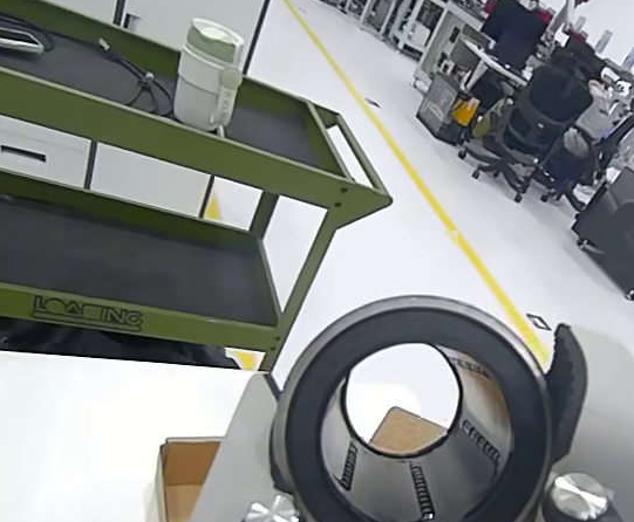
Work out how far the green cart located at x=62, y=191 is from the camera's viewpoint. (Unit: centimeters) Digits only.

126.9

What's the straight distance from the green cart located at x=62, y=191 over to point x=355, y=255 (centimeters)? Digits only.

133.0

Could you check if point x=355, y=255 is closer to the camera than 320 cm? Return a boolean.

True

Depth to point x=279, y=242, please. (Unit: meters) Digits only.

2.332

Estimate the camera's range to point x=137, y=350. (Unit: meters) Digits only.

1.137

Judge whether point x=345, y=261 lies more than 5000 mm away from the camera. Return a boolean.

False

